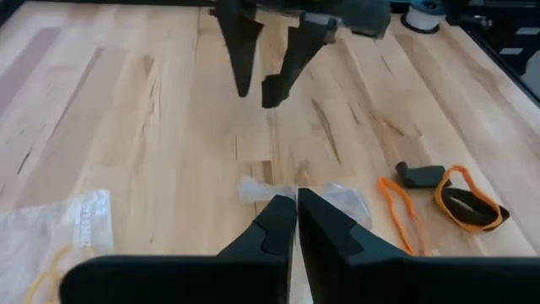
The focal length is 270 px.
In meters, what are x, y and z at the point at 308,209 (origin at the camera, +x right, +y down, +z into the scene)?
(0.011, 0.017, 0.086)

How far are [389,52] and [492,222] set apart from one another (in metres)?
0.283

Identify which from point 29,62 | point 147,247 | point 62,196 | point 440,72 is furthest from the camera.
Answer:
point 440,72

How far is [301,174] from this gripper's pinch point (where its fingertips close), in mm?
163

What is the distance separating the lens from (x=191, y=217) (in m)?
0.237

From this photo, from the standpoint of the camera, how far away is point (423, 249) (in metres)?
0.233

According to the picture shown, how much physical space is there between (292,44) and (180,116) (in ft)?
0.506

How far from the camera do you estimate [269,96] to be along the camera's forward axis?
25.4cm

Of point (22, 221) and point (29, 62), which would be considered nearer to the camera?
point (22, 221)

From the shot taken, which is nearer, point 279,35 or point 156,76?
point 156,76

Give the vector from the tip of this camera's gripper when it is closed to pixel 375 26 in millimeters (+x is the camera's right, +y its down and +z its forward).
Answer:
(63, -109, 81)

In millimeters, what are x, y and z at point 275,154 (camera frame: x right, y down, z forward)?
(3, 0, 283)

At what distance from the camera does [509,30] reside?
0.540 meters

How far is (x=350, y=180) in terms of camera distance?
0.888 feet

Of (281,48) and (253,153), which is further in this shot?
(281,48)

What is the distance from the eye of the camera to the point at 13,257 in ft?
0.678

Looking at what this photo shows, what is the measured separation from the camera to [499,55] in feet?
1.441

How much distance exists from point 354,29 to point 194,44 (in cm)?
27.0

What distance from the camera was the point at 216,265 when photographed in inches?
1.35

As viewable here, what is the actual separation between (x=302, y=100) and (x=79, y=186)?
24.9cm

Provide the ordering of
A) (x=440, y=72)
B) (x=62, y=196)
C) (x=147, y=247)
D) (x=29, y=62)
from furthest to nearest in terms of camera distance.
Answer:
(x=440, y=72) > (x=29, y=62) > (x=62, y=196) > (x=147, y=247)

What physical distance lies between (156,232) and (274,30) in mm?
346

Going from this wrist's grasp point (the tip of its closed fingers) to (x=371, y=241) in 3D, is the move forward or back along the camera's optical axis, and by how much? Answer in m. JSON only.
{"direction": "back", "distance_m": 0.045}

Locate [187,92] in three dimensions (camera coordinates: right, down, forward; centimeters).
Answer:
(-10.2, -7.5, 33.1)

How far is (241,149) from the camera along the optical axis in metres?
0.284

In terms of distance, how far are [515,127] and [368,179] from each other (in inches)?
8.80

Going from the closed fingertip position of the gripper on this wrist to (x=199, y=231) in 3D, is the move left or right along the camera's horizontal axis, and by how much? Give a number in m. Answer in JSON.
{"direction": "left", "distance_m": 0.071}
